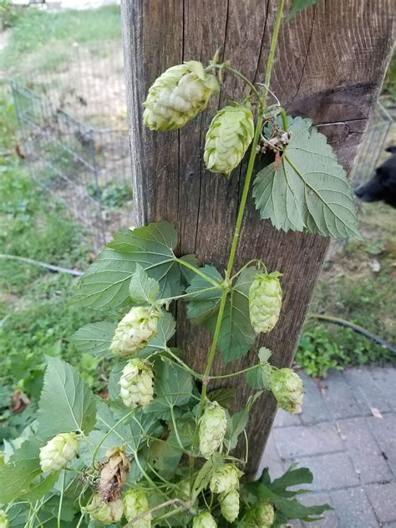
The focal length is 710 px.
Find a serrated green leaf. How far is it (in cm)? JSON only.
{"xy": [307, 187], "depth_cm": 44.2}
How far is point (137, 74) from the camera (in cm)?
42.9
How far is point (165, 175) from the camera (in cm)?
46.9
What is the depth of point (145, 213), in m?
0.493
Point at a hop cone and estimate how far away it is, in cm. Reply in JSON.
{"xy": [178, 96], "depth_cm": 37.6}
